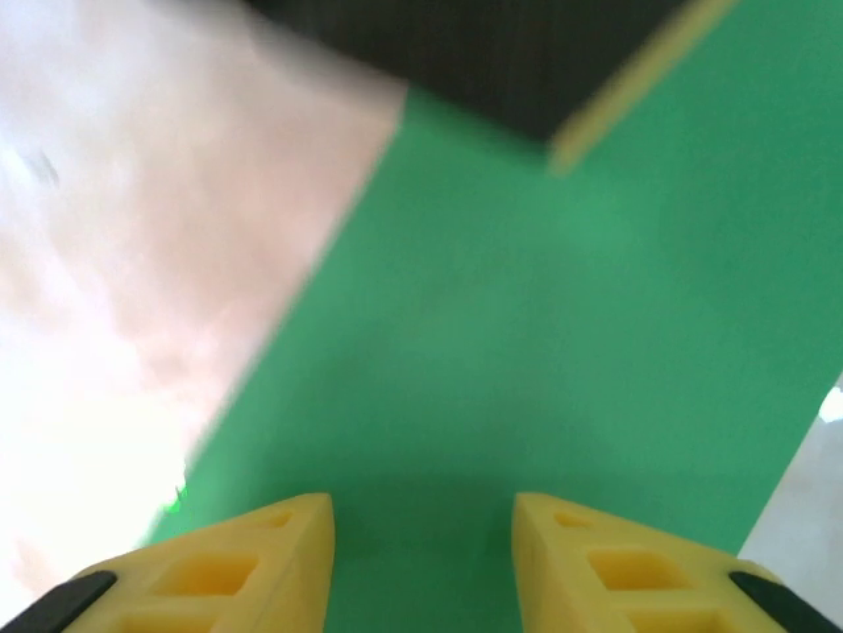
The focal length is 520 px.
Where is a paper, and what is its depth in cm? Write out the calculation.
Pixel: (553, 369)
Edge pixels: (365, 193), (796, 447)
Apparent size = √((796 - 365)² + (447 - 193)²) = 500 px
Real size ≈ 9.6 cm
Distance from the camera = focal length × real size / apparent size = 520 × 9.6 / 500 = 10.0 cm
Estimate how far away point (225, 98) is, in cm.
10.2
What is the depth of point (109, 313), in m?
0.100
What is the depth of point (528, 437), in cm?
9.8
